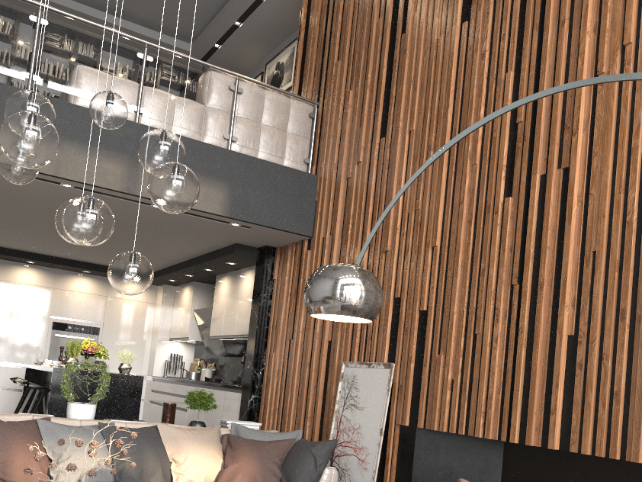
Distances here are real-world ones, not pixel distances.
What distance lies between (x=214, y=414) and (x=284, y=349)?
1582mm

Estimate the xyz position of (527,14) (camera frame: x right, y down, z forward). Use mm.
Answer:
(1317, -1423, 4486)

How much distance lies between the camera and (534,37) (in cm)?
437

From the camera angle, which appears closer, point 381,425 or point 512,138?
point 512,138

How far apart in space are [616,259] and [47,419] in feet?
12.7

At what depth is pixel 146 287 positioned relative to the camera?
11.9ft

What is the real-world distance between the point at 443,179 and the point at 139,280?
234cm

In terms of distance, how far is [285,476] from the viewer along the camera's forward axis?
482cm

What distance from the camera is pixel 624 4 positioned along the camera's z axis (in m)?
3.84

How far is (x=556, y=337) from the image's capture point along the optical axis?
3.69 meters

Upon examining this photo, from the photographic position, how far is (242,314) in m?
7.84

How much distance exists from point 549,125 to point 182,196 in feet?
7.46

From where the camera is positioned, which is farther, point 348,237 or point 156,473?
point 348,237

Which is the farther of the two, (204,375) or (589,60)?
(204,375)

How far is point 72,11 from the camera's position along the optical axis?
934 centimetres

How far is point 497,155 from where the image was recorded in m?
4.46

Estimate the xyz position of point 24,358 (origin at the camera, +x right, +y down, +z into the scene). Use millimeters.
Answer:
(-4172, 1654, 9372)

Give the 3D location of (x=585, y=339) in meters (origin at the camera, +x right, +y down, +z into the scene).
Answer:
(1.42, 0.52, 3.50)

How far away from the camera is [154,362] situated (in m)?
9.96

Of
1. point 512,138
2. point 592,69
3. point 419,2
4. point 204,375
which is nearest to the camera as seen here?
point 592,69

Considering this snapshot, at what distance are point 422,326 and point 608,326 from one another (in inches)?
61.9

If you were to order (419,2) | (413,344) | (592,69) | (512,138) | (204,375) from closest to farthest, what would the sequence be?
(592,69) → (512,138) → (413,344) → (419,2) → (204,375)

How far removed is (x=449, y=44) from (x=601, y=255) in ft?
7.53
